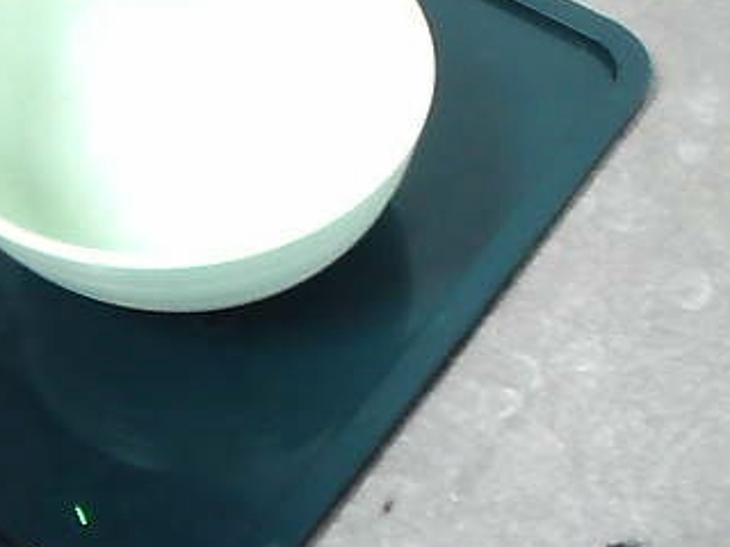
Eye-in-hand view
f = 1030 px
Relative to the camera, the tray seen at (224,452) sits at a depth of 27 centimeters.
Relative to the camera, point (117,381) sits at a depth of 29 centimeters.
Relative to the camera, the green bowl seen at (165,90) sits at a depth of 33 centimeters.
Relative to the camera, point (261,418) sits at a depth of 28 centimeters.
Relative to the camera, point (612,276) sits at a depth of 31 centimeters.
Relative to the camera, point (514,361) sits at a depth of 30 centimeters.
